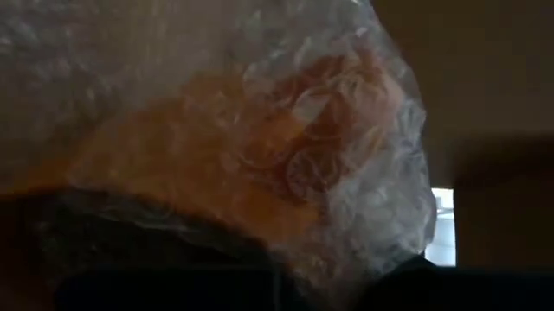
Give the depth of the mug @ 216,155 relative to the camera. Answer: It's about 6.7 centimetres away.
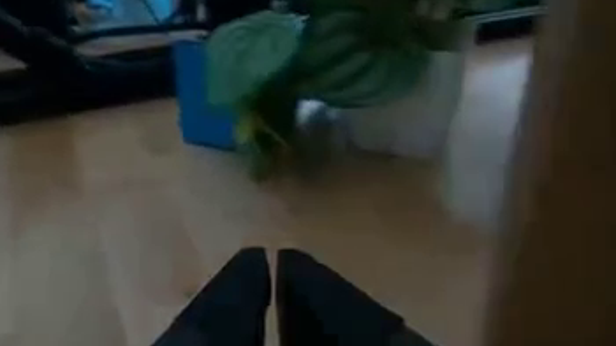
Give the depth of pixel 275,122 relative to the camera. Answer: It's about 32.2 centimetres away.
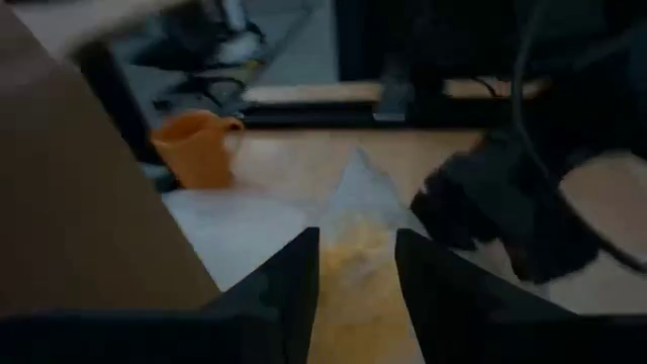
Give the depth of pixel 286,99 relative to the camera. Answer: It's about 61.3 centimetres away.
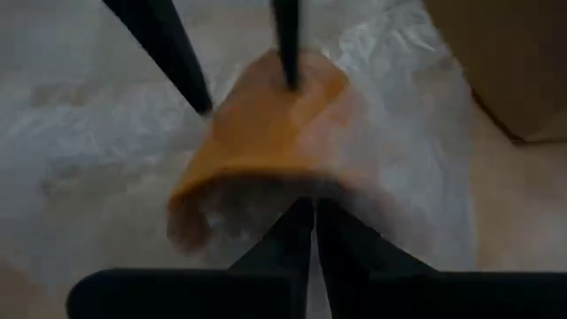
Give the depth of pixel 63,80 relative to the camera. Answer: It's about 22.3 centimetres away.
